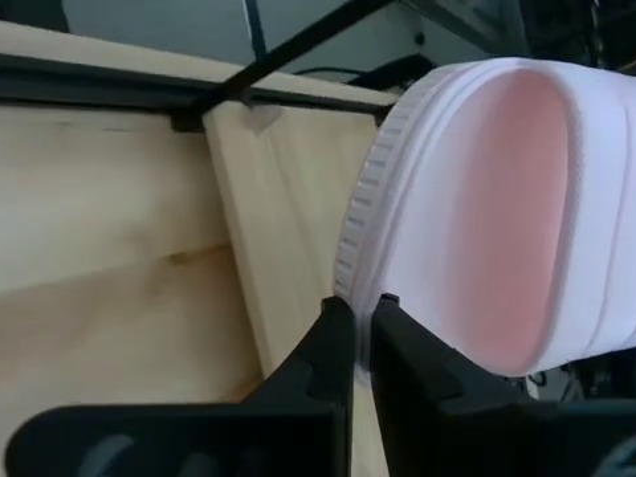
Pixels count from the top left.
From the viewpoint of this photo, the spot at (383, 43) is 88.7 in away.
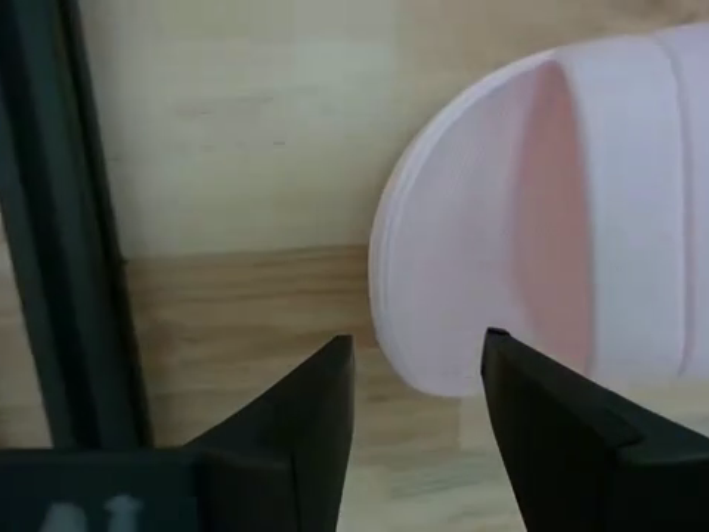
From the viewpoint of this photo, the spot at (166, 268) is 6.1 in away.
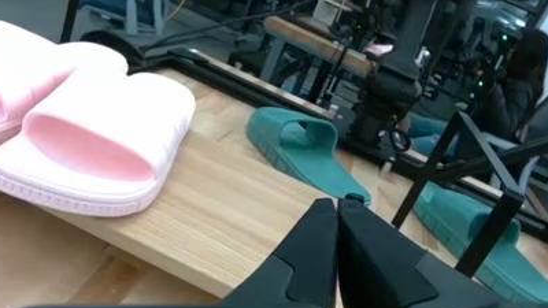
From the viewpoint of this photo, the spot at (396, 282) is 2.5 in away.
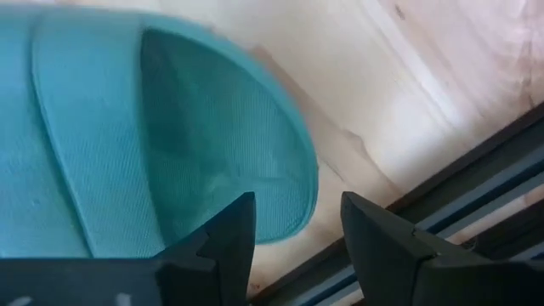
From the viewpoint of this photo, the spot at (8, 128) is 3.2 in away.
